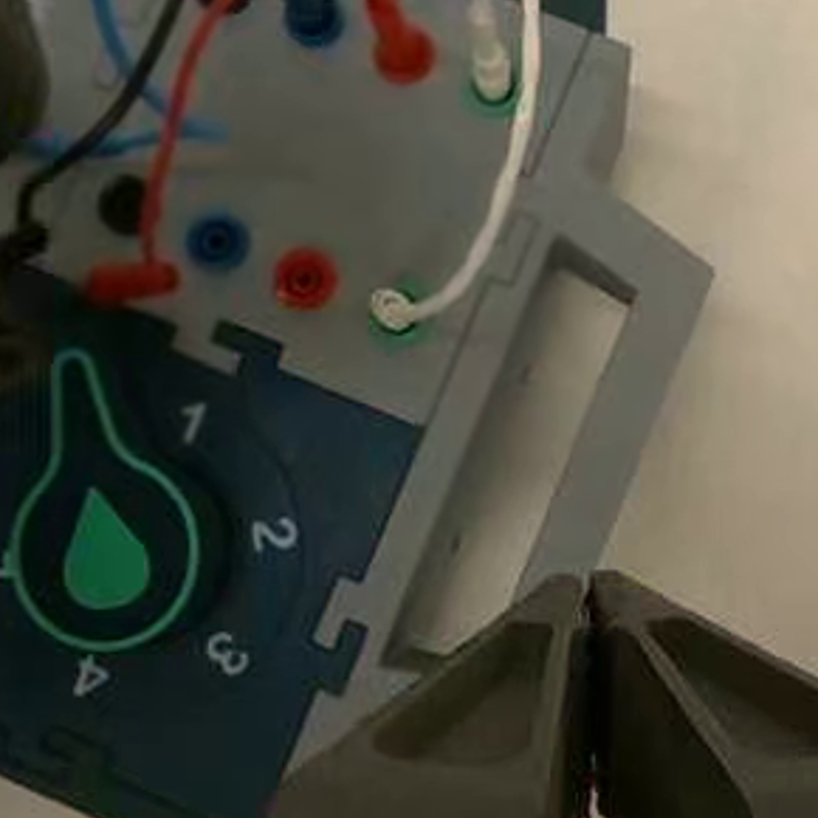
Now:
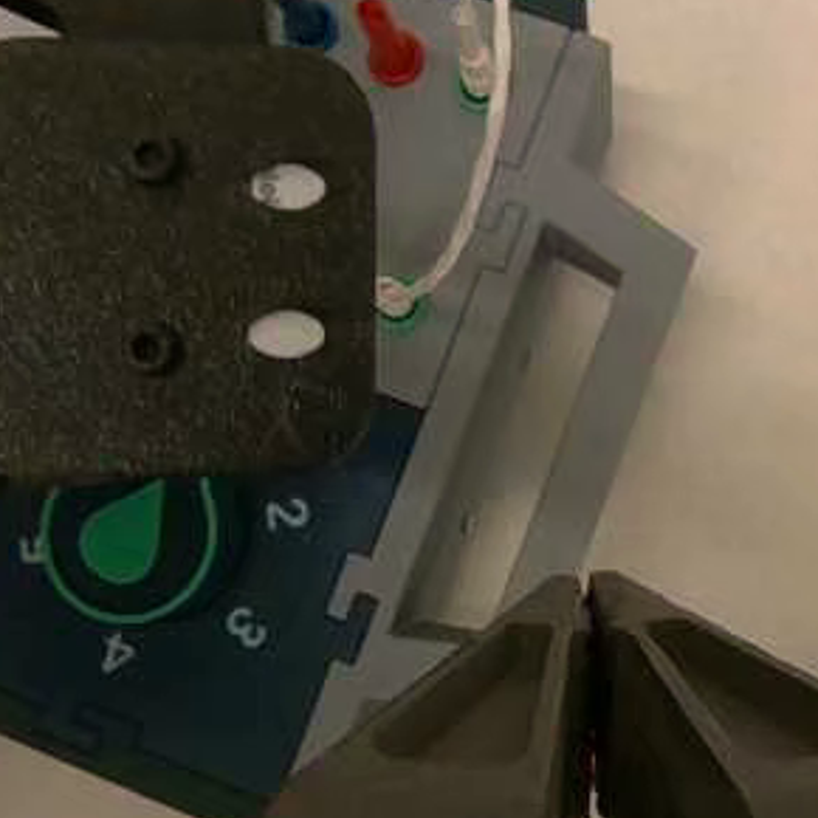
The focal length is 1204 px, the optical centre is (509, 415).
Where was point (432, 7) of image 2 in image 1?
[445, 1]
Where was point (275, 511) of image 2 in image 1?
[261, 531]
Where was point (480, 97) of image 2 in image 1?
[494, 100]
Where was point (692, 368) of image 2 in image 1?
[699, 385]
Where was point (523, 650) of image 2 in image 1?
on the gripper
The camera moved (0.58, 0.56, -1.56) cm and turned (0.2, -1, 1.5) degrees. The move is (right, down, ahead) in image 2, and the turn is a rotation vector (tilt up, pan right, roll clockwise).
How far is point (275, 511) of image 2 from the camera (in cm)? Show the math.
Match in image 1: (261, 531)
Lens distortion: small
With the camera's turn undone = (261, 531) rotated by (-0.2, 1, -1.5) degrees = (286, 541)
Disparity in y = 541 − 511 = 30 px
Pixels from centre = 541 − 415 = 126 px
Depth = (focal length × move down − pixels from centre × move ahead) ÷ disparity = (1204 × 0.56 − 126 × (-1.56)) ÷ 30 = (674.24 − (-196.56)) ÷ 30 = 870.8 ÷ 30 = 29.0 cm
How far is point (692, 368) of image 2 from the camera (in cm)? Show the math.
Match in image 1: (699, 385)
Lens distortion: small
With the camera's turn undone = (699, 385) rotated by (-0.2, 1, -1.5) degrees = (720, 384)
Disparity in x = 720 − 692 = 28 px
Pixels from centre = 720 − 509 = 211 px
Depth = (focal length × move right − pixels from centre × move ahead) ÷ disparity = (1204 × 0.58 − 211 × (-1.56)) ÷ 28 = (698.32 − (-329.16)) ÷ 28 = 1027.48 ÷ 28 = 36.7 cm
